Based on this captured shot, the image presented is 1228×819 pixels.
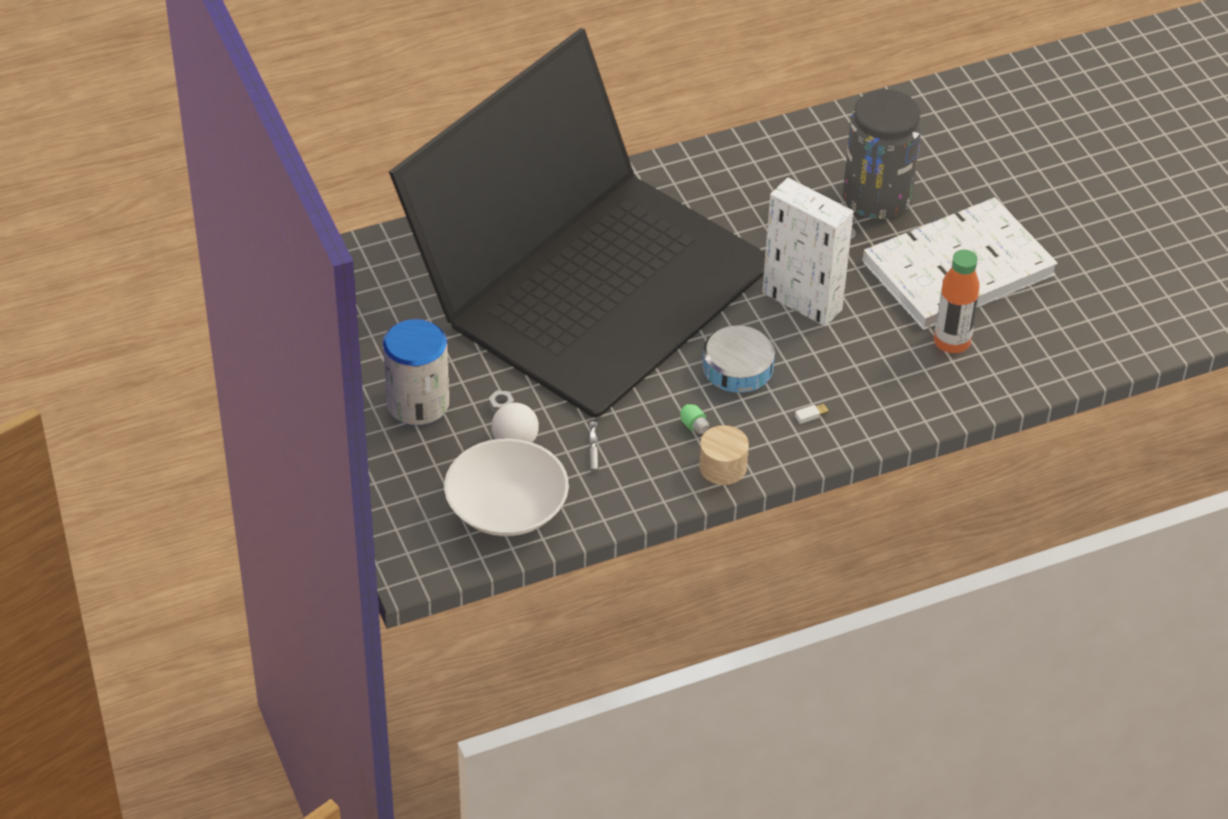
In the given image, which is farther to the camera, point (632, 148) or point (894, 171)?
point (632, 148)

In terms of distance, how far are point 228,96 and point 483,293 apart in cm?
56.4

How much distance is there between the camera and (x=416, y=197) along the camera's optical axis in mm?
3255

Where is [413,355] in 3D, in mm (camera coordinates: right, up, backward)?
(-230, 62, -3156)

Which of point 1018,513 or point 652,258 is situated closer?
point 652,258

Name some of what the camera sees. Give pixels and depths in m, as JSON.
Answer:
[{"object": "book", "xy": [932, 248], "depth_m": 3.418}, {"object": "bottle", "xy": [957, 303], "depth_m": 3.264}]

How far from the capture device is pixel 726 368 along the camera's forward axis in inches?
128.11

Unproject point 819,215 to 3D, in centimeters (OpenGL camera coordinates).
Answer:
(24.3, 22.9, -324.2)

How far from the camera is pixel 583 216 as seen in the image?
3459 millimetres

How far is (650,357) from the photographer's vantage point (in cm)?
329.6

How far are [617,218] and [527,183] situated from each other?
14.0 cm

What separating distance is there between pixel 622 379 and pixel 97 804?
1080 mm

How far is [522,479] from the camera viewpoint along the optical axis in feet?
10.40

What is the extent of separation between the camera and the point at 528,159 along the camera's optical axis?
11.068 ft

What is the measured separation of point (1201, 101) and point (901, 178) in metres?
0.49

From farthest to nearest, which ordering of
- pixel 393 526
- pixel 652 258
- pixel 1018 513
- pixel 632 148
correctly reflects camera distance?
pixel 632 148 → pixel 1018 513 → pixel 652 258 → pixel 393 526

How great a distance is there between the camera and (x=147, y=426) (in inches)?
175.42

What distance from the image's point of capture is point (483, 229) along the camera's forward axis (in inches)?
131.48
